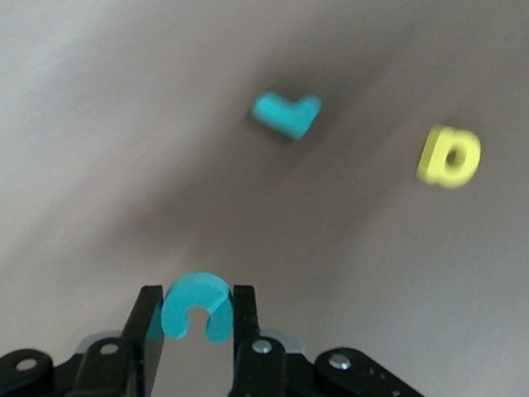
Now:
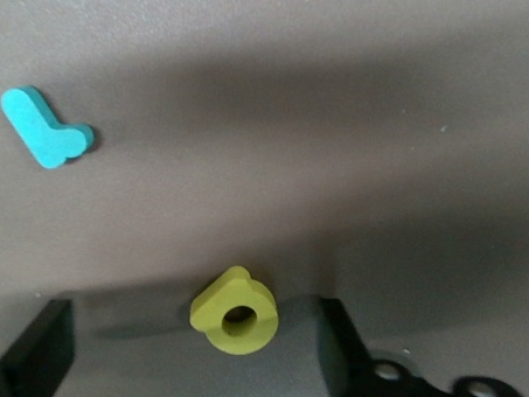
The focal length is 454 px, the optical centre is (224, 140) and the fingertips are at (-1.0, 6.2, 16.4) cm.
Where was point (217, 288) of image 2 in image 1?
[432, 148]
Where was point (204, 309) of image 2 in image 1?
[432, 164]
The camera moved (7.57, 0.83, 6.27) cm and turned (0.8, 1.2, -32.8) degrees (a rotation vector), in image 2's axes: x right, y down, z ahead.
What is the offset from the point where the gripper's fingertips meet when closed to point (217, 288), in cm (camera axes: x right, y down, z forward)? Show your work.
In image 1: (432, 148)
Lens distortion: small
With the camera's turn undone = (432, 148) rotated by (-0.8, -1.2, 32.8) degrees = (383, 262)
Shift in x = 383 - 217 = 166 px
Pixels from centre = 383 - 224 = 159 px
Depth = (focal length * move right - pixels from centre * move ahead) / shift = (454 * 7.57 - 159 * 6.27) / 166 = (3436.78 - 996.93) / 166 = 2439.85 / 166 = 14.7 cm
Right of the camera = (x - centre x) * depth / focal length = (217 - 224) * 14.7 / 454 = -0.2 cm
Down from the camera = (y - centre y) * depth / focal length = (288 - 140) * 14.7 / 454 = 4.8 cm
Offset = (right, down, depth) - fingertips = (-0.2, 4.8, 14.7) - (-1.0, 6.2, 16.4) = (0.8, -1.4, -1.7) cm
Between the fingers? maybe
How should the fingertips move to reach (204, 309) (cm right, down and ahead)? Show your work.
In image 1: (432, 164)
Lens distortion: small
With the camera's turn undone = (432, 164) rotated by (-0.8, -1.2, 32.8) degrees = (374, 275)
Shift in x = 374 - 204 = 170 px
Pixels from centre = 374 - 224 = 150 px
Depth = (focal length * move right - pixels from centre * move ahead) / shift = (454 * 7.57 - 150 * 6.27) / 170 = (3436.78 - 940.5) / 170 = 2496.28 / 170 = 14.7 cm
Right of the camera = (x - centre x) * depth / focal length = (204 - 224) * 14.7 / 454 = -0.6 cm
Down from the camera = (y - centre y) * depth / focal length = (309 - 140) * 14.7 / 454 = 5.5 cm
Offset = (right, down, depth) - fingertips = (-0.6, 5.5, 14.7) - (-1.0, 6.2, 16.4) = (0.4, -0.7, -1.7) cm
Between the fingers? yes
